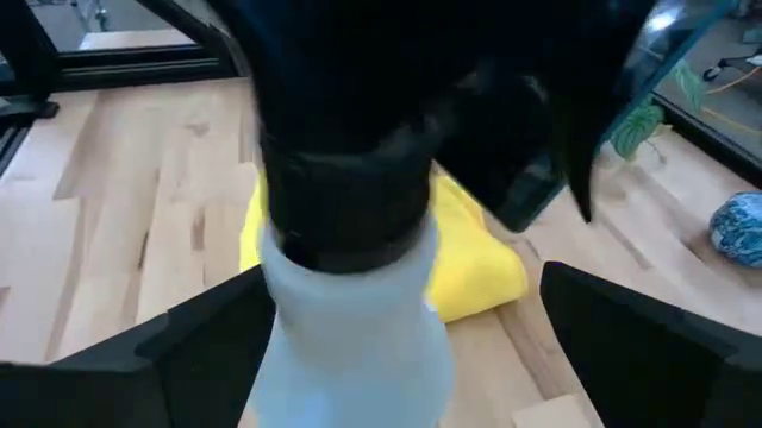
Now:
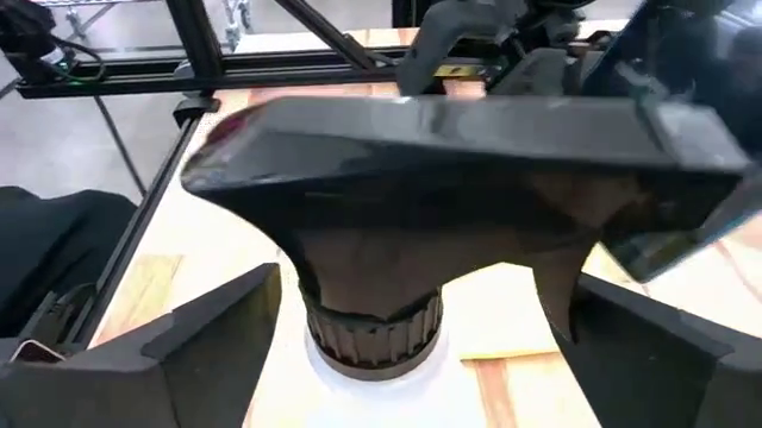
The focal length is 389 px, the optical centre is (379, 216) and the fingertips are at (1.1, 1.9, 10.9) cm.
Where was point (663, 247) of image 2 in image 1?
[533, 190]
